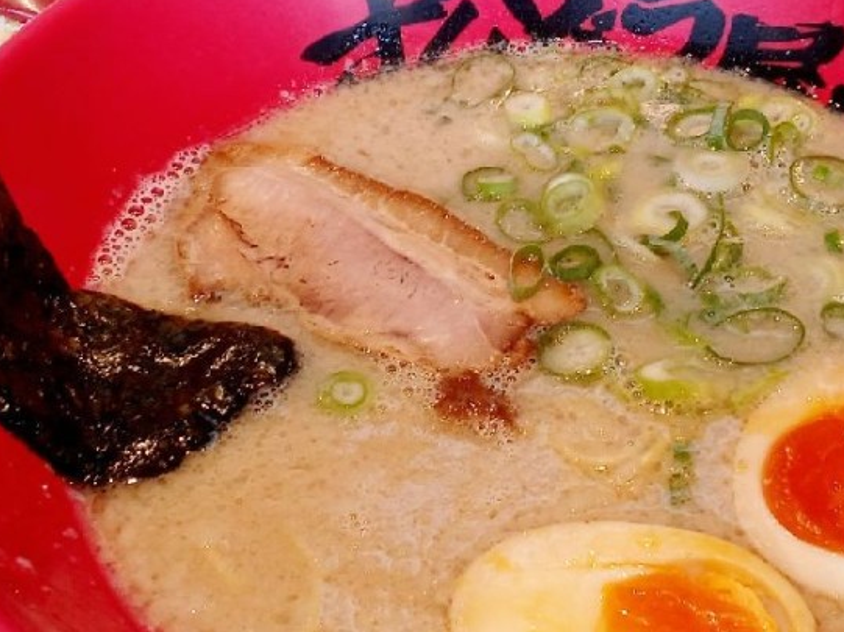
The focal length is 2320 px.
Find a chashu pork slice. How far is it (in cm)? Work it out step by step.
Position in the image: (358, 261)
Edges: (191, 197), (565, 317)
Span in pixels = sqrt((565 - 191)**2 + (317 - 197)**2) = 393 px
Real span ~ 8.3 cm
Depth = focal length * real span / span in pixels = 2320 * 8.3 / 393 = 49.0 cm
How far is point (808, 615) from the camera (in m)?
0.44
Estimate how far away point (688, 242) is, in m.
0.51
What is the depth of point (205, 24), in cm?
51.1
